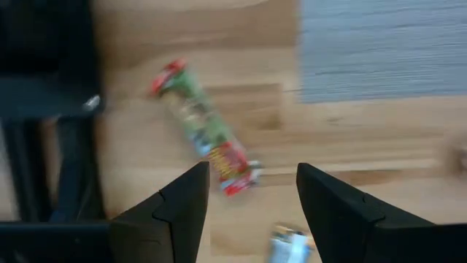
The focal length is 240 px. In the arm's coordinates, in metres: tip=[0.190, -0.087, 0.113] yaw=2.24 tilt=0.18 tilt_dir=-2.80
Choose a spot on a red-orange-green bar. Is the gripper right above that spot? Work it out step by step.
Red-orange-green bar: pixel (204, 128)
Going straight down, the gripper lands at: (238, 132)
Offset right in the picture ≈ -0.033 m
Offset up in the picture ≈ 0.004 m
Picture right, in the arm's axes = (cos(yaw), sin(yaw)) = (cos(2.24), sin(2.24)) = (-0.620, 0.784)
Picture up, in the arm's axes = (-sin(yaw), cos(yaw)) = (-0.784, -0.620)
Move = offset right × picture right + offset up × picture up = -0.033 × (-0.620, 0.784) + 0.004 × (-0.784, -0.620) = (0.017, -0.028) m
New position = tip + move = (0.190, -0.087) + (0.017, -0.028) = (0.207, -0.115) m
Distance to move = √(0.017² + (-0.028)²) = 0.033 m
Lined up (within 0.02 m)? 0.033 ≥ 0.02, so no
